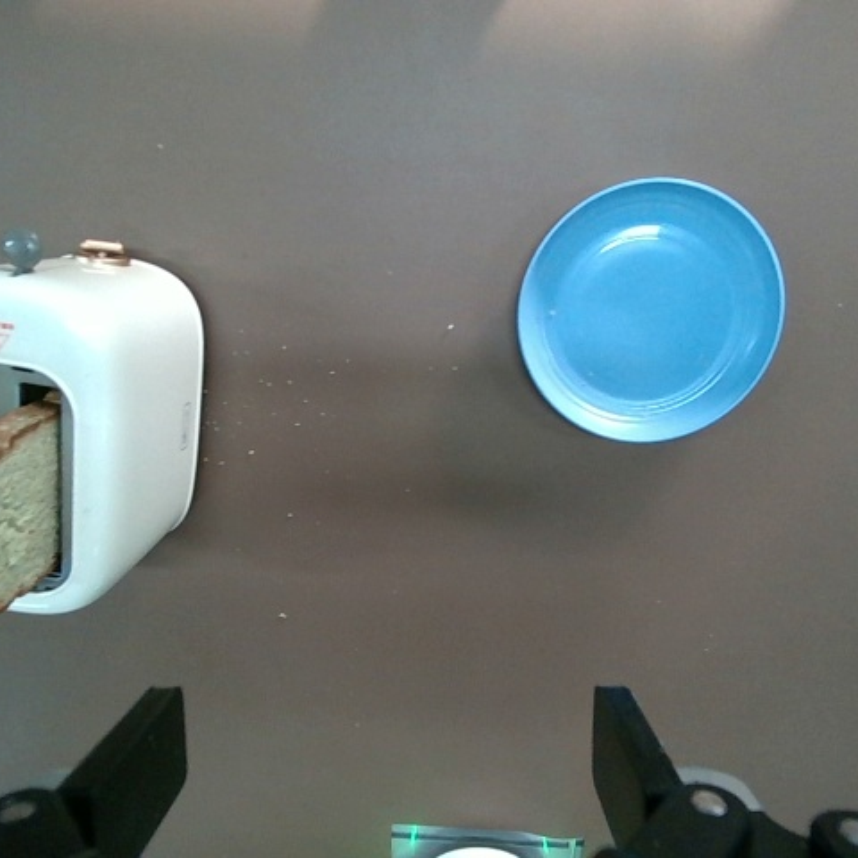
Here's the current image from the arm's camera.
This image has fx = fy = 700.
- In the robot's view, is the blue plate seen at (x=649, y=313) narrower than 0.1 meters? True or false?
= False
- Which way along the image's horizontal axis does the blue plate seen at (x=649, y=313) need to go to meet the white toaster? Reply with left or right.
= left
